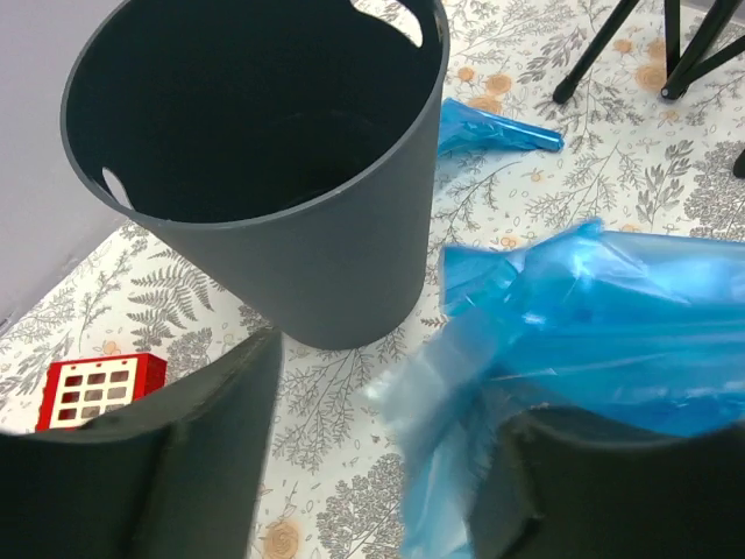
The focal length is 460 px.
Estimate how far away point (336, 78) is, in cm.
32.9
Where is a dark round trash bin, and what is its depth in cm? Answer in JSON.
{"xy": [264, 131], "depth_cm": 36.4}
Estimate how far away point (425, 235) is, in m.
0.316
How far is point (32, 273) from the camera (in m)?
0.468
